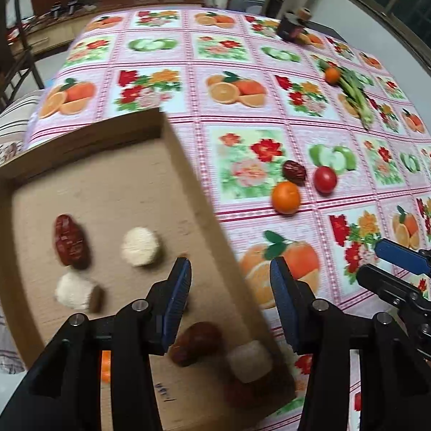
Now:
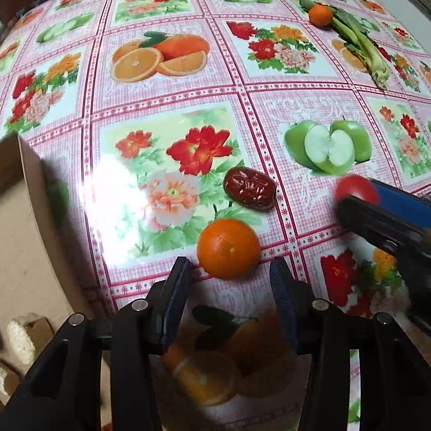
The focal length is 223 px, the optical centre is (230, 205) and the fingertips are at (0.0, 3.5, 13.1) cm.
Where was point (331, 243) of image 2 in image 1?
[334, 209]
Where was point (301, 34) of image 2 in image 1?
[319, 89]
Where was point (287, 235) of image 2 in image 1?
[311, 200]
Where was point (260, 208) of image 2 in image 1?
[299, 183]
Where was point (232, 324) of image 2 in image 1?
[284, 243]
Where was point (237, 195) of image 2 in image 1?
[288, 175]
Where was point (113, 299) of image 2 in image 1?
[217, 222]
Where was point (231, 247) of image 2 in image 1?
[291, 193]
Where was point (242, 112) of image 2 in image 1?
[287, 135]
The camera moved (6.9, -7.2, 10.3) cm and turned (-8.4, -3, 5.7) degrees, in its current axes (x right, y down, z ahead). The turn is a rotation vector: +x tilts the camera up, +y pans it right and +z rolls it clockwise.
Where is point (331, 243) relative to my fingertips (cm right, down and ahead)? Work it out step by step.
Match in image 1: (334, 209)
Lens distortion: too large to triangulate
Estimated depth ≈ 14.2 cm
Right of the camera ≈ 7.0 cm
Down from the camera ≈ 2.6 cm
Offset = (right, down, depth) - fingertips = (7.0, 2.6, 14.2) - (0.0, 3.5, 13.1) = (7.0, -0.9, 1.1) cm
Between the fingers? no
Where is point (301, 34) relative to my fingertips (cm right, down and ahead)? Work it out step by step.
Match in image 1: (319, 89)
Lens distortion: too large to triangulate
Estimated depth ≈ 19.4 cm
Right of the camera ≈ 8.4 cm
Down from the camera ≈ -20.0 cm
Offset = (right, down, depth) - fingertips = (8.4, -20.0, 19.4) - (0.0, 3.5, 13.1) = (8.4, -23.5, 6.3) cm
Between the fingers? no
